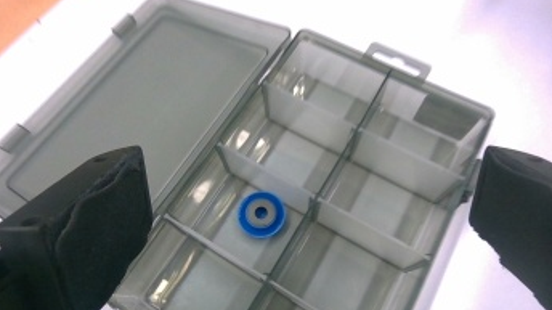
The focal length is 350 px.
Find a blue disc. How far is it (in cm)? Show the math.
Location: (262, 216)
Opposite edges: (261, 191), (261, 238)
Size in pixels = 238 - 191 = 47 px
Real size ≈ 2.9 cm
Distance = focal length * real size / size in pixels = 350 * 2.9 / 47 = 21.6 cm
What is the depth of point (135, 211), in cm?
8.3
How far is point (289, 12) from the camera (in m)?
0.291
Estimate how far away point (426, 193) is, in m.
0.218
